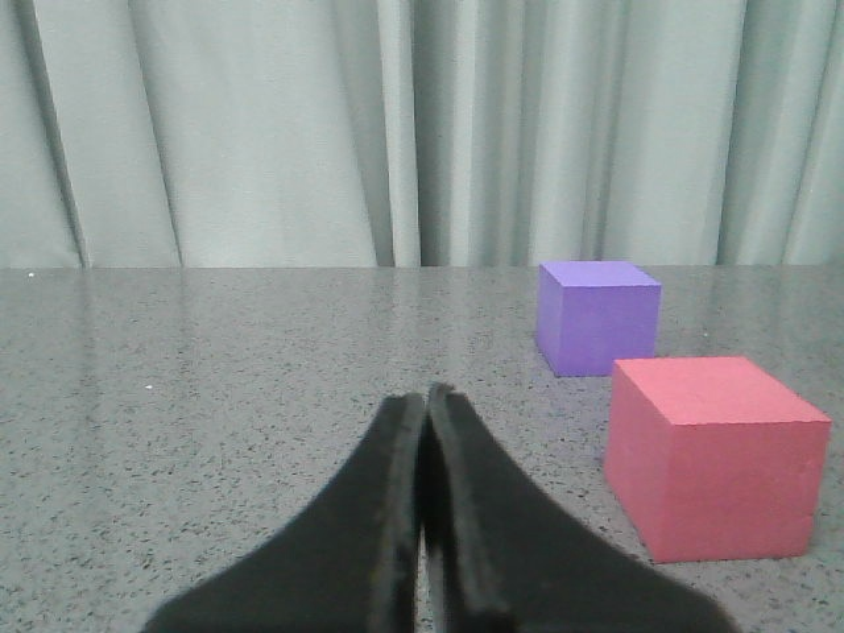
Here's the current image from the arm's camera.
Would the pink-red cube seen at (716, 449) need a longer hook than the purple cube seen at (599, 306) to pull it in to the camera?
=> no
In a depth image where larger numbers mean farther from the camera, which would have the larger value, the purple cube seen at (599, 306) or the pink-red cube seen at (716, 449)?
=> the purple cube
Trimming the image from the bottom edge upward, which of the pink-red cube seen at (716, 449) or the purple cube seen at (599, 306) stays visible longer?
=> the purple cube
